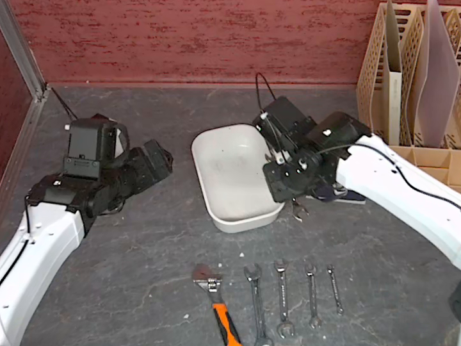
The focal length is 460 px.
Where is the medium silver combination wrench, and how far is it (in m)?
(285, 329), 0.842 m
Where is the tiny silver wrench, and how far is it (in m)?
(338, 305), 0.875 m
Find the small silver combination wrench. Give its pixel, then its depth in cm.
(312, 287), 89.4 cm
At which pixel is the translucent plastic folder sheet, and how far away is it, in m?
(438, 93), 1.021 m
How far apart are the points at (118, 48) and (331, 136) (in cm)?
76.3
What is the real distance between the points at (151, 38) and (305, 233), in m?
0.597
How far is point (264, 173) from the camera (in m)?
0.753
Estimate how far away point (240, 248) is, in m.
0.948
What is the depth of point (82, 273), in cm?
91.0
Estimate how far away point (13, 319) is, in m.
0.446
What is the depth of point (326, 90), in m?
1.227
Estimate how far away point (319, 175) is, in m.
0.593
